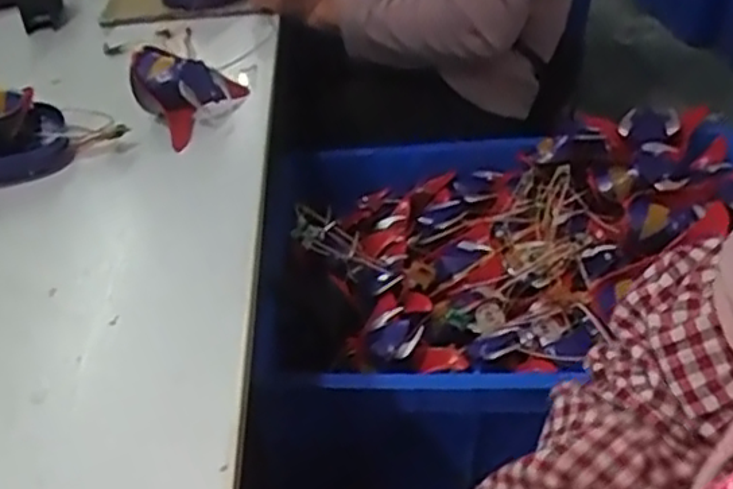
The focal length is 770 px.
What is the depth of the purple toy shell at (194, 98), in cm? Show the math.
Endpoints: (148, 45), (207, 118)
Physical span ≈ 9.0 cm
Span in pixels = √((207 - 148)² + (118 - 45)²) = 94 px
Distance from the camera = focal length · physical span / span in pixels = 770 · 9.0 / 94 = 73.7 cm
